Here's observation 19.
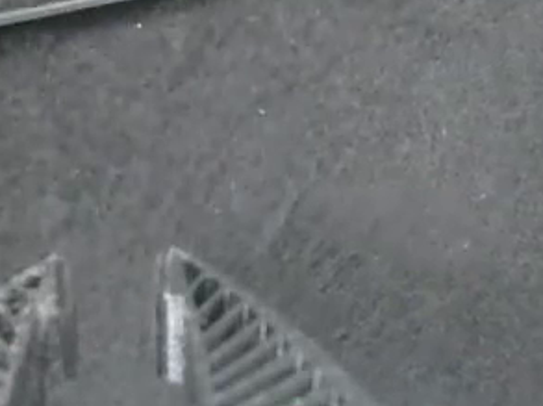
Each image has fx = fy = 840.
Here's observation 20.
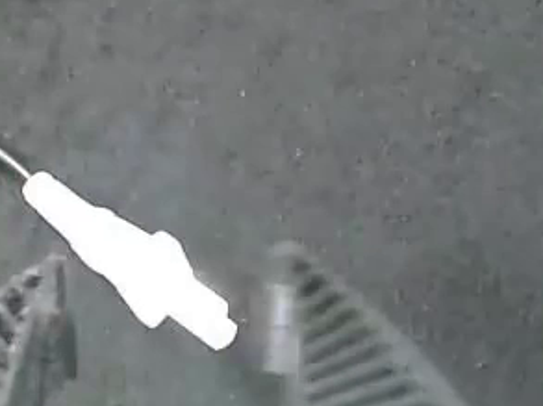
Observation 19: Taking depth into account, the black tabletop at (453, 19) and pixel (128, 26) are 6.6 centimeters apart.
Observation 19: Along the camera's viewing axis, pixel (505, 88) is 17.8 centimeters out.
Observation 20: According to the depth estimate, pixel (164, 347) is 17.4 centimeters from the camera.
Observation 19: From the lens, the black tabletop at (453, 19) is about 17.7 centimeters away.
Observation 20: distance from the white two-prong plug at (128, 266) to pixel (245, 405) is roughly 3.7 centimeters
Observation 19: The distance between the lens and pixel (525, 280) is 17.5 centimeters.
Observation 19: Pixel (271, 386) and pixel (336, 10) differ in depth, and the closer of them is pixel (271, 386).
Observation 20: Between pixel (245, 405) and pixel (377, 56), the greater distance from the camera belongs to pixel (377, 56).
